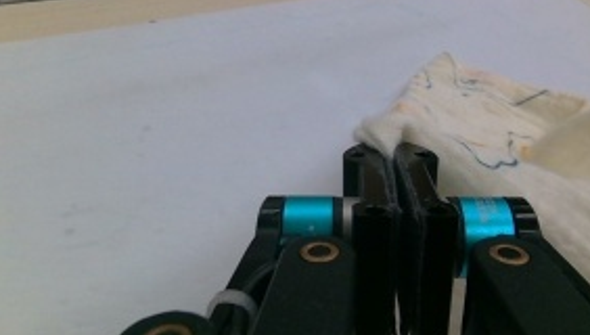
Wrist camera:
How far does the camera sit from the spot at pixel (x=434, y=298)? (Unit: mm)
Estimated at 80 millimetres.
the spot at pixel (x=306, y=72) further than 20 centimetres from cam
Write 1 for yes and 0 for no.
1
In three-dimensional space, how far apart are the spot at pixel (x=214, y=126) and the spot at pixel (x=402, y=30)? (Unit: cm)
I get 17.1 centimetres.
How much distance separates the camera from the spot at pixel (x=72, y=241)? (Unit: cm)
It's 18.3 centimetres away.
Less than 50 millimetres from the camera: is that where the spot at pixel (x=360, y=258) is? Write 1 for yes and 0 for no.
0
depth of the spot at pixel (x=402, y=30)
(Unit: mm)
Roughly 327 millimetres.
